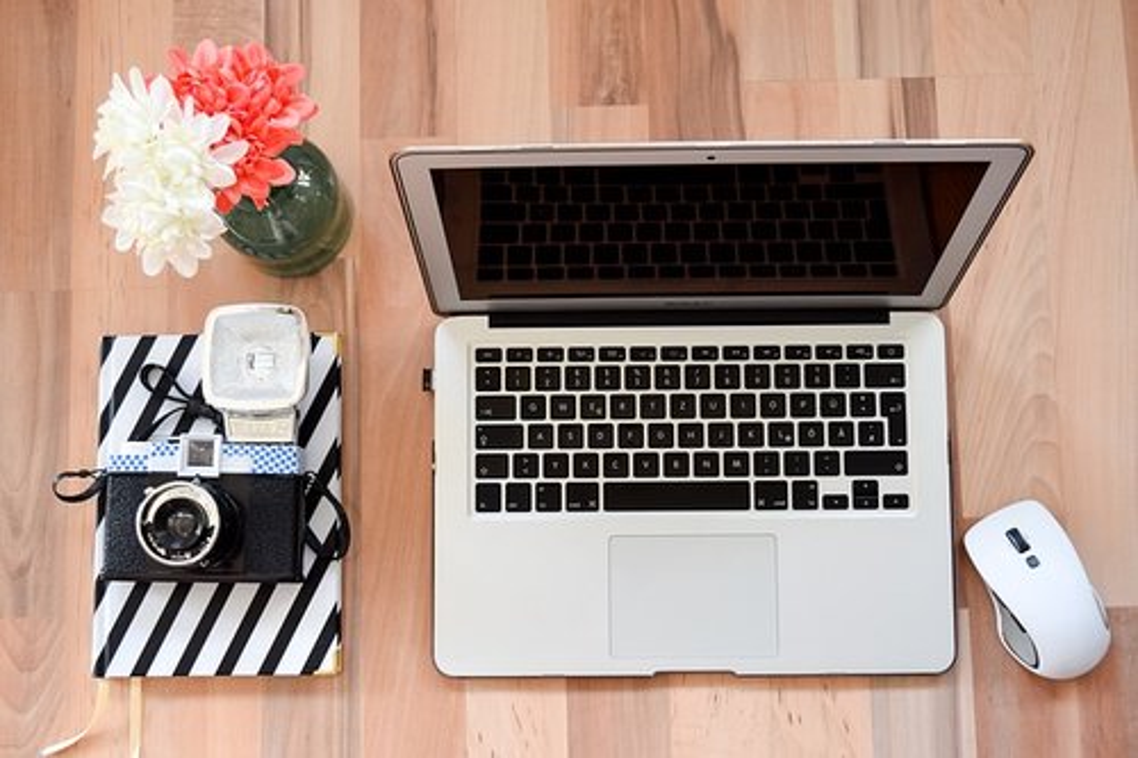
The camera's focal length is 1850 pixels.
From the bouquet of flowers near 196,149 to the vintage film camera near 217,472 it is 210 millimetres.
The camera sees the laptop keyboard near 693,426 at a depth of 1125 millimetres.
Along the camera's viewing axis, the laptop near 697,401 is 1127 millimetres out.
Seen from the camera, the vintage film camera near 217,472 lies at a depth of 1116 millimetres.
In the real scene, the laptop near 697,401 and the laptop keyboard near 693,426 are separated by 16 millimetres, point to point.
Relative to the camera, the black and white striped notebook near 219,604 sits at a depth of 1147 millimetres.
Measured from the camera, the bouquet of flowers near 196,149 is 1012 millimetres away.
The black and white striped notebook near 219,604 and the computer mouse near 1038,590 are 499 millimetres apart.
